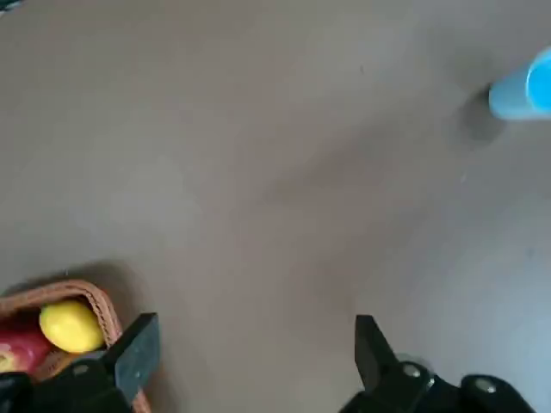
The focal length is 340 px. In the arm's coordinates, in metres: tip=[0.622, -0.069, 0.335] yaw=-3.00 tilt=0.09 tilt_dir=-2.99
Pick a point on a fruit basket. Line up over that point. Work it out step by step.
Fruit basket: pixel (102, 303)
Where the gripper would land: (254, 217)
Gap right in the image ≈ -0.204 m
Gap up in the image ≈ -0.103 m
Image right, in the arm's axes = (cos(yaw), sin(yaw)) = (cos(-3.00), sin(-3.00)) = (-0.990, -0.141)
Image up, in the arm's axes = (-sin(yaw), cos(yaw)) = (0.141, -0.990)
Move = gap right · image right + gap up · image up = -0.204 · (-0.990, -0.141) + (-0.103) · (0.141, -0.990) = (0.187, 0.131) m
Goal = tip + move = (0.622, -0.069) + (0.187, 0.131) = (0.809, 0.062) m
Length of the move = √(0.187² + 0.131²) = 0.228 m
Already lined up (within 0.02 m)? 0.228 ≥ 0.02, so no
